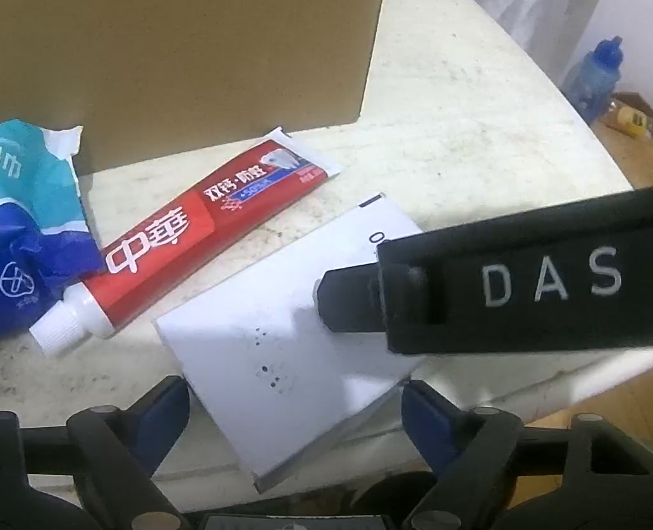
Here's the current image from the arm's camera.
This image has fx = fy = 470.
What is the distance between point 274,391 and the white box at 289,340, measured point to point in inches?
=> roughly 0.6 in
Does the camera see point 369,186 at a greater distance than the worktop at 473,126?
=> no
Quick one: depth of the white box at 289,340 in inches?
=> roughly 5.0 in
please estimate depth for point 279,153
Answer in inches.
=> roughly 7.9 in
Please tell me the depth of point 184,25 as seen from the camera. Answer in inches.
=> roughly 6.1 in
